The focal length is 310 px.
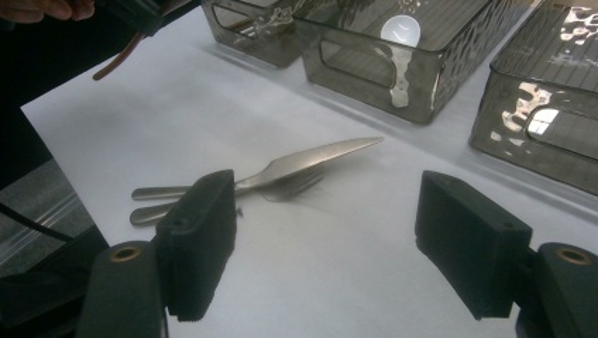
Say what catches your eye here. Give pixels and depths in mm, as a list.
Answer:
- bins (394, 57): 244 mm

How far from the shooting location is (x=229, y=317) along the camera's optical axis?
208 mm

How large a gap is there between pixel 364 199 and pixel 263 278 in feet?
0.324

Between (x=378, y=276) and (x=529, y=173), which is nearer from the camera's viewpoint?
(x=378, y=276)

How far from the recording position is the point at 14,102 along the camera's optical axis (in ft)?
3.461

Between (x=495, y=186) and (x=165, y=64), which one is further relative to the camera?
(x=165, y=64)

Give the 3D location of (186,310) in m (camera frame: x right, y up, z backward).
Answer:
(-0.025, -0.032, -0.068)

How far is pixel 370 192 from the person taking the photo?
0.248 metres

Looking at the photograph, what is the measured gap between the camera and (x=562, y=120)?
9.32 inches

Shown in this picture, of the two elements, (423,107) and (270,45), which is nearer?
(423,107)

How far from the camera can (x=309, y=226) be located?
0.240m

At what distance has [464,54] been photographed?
0.259 m

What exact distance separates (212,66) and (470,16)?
0.332 meters

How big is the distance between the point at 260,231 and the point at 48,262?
1.156ft

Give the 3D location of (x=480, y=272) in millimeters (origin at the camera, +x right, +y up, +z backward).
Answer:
(43, -25, -73)

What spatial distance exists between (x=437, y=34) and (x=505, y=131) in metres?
0.192

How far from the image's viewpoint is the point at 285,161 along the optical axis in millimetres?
264

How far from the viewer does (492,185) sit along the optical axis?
0.232 m
